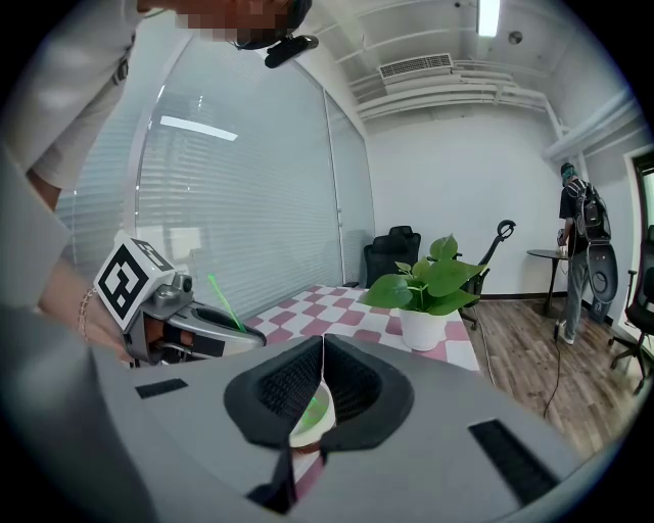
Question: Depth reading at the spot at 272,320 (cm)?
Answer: 45.9

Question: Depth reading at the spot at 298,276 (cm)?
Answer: 76.3

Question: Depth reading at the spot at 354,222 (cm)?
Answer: 138.3

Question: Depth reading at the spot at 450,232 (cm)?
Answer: 170.8

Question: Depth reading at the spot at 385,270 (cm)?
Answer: 135.6

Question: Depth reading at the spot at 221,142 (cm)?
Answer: 40.1

